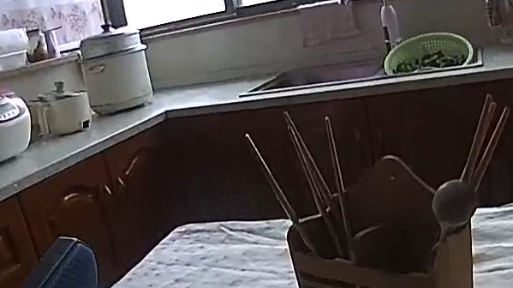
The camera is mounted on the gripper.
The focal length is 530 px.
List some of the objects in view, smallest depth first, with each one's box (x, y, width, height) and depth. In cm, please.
white electric pot: [45, 81, 47, 54], 161.5 cm
green plastic basket: [384, 33, 90, 42], 176.0 cm
white rice cooker: [80, 27, 72, 88], 188.1 cm

